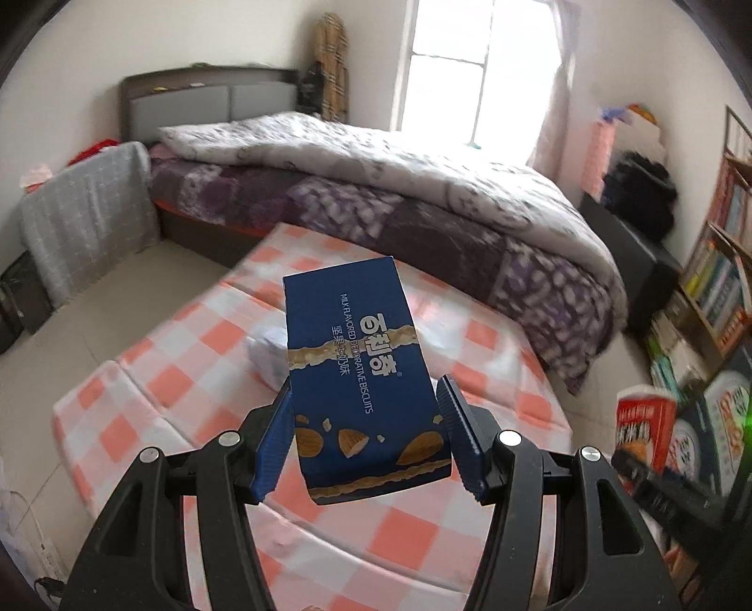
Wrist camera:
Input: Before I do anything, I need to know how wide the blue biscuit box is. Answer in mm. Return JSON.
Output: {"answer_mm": 51}
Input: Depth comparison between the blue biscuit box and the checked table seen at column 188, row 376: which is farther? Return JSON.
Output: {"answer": "checked table"}
